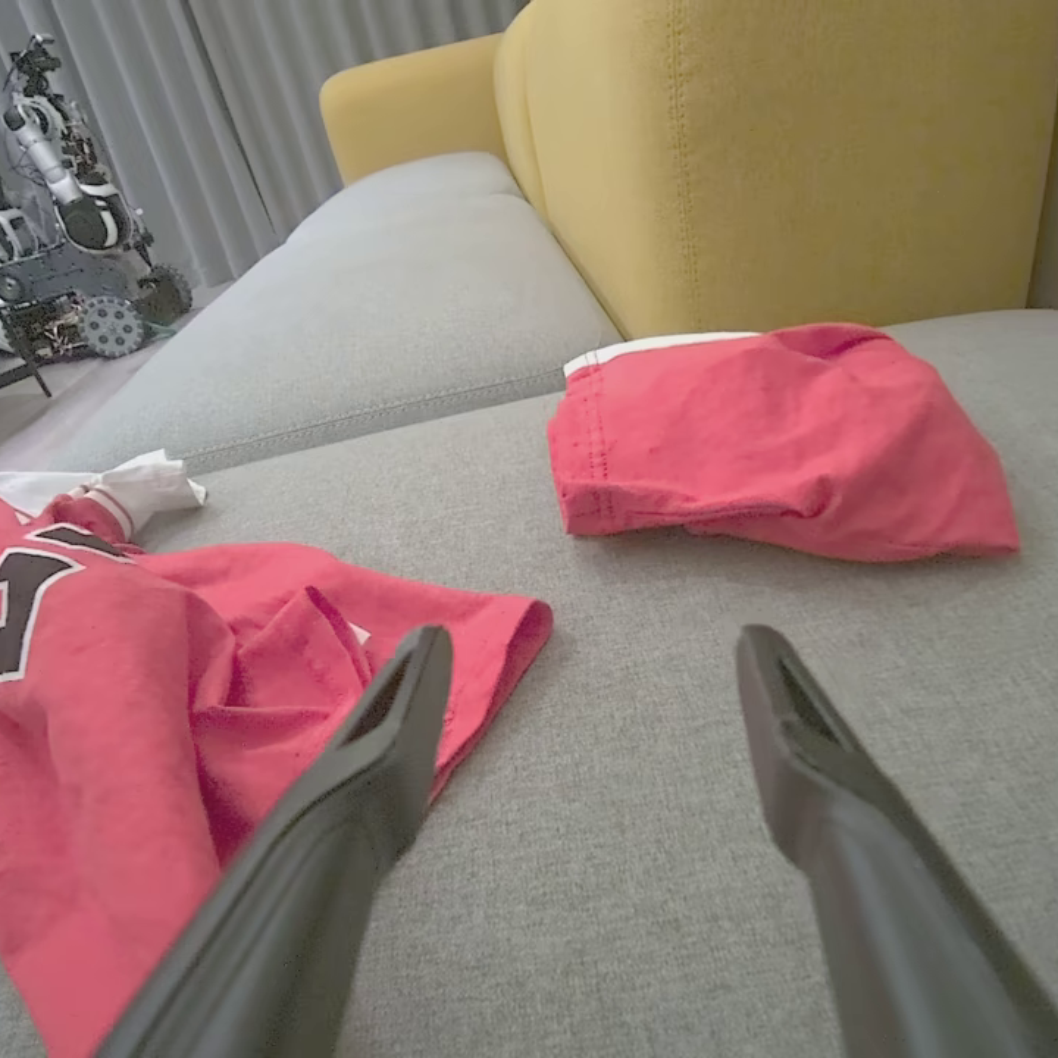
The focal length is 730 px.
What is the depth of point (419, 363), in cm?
63.0
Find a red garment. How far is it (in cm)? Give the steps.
Location: (789, 438)
Edges: (548, 442), (985, 442)
Span in pixels = 985 - 548 = 437 px
Physical span: about 15.3 cm
Depth = focal length * physical span / span in pixels = 730 * 15.3 / 437 = 25.6 cm
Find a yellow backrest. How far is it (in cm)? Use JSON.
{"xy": [776, 152], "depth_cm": 49.4}
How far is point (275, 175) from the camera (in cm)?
316.4
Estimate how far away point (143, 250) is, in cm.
267.9
